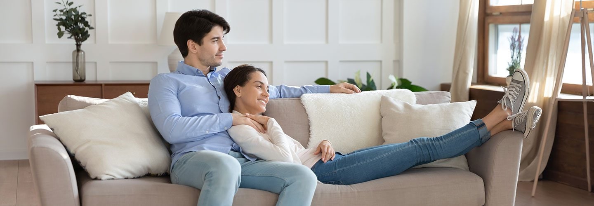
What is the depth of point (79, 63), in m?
4.551
